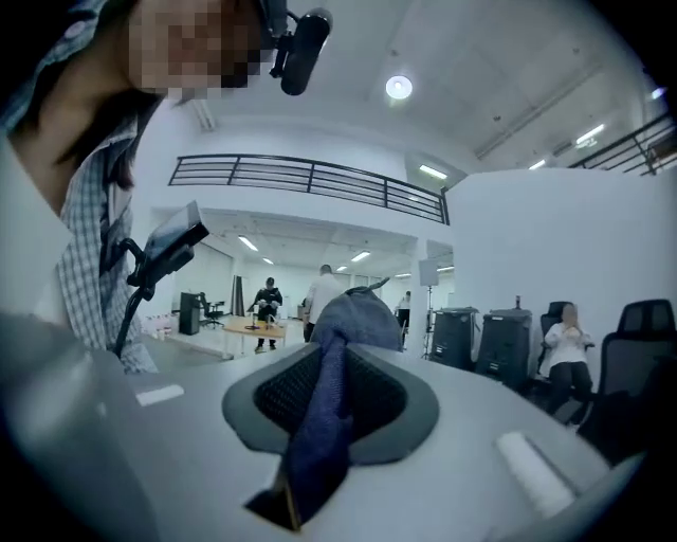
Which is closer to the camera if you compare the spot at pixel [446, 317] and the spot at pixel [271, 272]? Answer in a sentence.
When the spot at pixel [446, 317] and the spot at pixel [271, 272] are compared by distance to the camera, the closer is the spot at pixel [446, 317].

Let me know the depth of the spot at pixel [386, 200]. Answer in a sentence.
In camera coordinates, the spot at pixel [386, 200] has a depth of 2.65m.

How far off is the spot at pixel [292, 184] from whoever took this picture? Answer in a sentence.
As far as I can tell, the spot at pixel [292, 184] is 2.39m from the camera.

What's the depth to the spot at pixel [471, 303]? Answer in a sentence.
The range from the camera to the spot at pixel [471, 303] is 2.01m.

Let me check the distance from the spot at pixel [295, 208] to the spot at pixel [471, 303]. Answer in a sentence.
Measured point to point, the spot at pixel [295, 208] and the spot at pixel [471, 303] are 3.01m apart.

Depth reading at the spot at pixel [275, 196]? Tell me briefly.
The spot at pixel [275, 196] is at a depth of 2.16m.

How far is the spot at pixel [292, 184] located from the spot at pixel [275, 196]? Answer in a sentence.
Between the spot at pixel [292, 184] and the spot at pixel [275, 196], the distance is 0.42m.

